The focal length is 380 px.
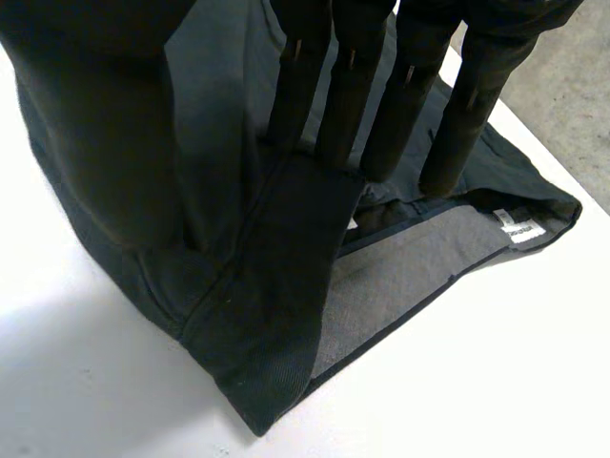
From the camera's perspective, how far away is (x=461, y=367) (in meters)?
0.193

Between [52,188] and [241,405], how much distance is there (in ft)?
0.337

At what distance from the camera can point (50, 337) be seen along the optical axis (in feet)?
0.365

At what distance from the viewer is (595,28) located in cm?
55.9

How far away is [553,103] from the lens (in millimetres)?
611

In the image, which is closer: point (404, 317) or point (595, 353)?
point (404, 317)

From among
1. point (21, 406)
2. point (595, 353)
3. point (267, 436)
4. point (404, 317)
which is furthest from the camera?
point (595, 353)

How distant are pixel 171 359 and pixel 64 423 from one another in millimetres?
33

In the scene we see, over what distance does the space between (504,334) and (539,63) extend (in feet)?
1.897

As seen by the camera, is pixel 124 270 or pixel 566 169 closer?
pixel 124 270

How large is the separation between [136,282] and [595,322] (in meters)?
0.353

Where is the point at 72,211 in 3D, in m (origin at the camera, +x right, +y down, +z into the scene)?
(-0.081, -0.005, 0.132)

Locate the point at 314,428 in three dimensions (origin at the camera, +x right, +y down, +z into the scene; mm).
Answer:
(5, 74, 137)

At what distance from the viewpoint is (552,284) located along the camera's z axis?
11.94 inches

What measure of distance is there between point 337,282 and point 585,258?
0.348 m

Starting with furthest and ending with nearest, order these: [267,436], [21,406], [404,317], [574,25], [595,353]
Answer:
[574,25] > [595,353] > [404,317] > [267,436] > [21,406]

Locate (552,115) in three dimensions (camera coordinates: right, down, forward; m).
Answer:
(0.414, -0.182, 0.615)

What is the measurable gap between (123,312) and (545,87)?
0.722 m

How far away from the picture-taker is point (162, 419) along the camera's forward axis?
0.372ft

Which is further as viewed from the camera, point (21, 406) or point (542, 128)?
point (542, 128)

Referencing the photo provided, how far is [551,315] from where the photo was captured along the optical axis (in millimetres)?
272

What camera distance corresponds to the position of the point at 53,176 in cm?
13.6

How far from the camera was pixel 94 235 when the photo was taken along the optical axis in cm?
13.2
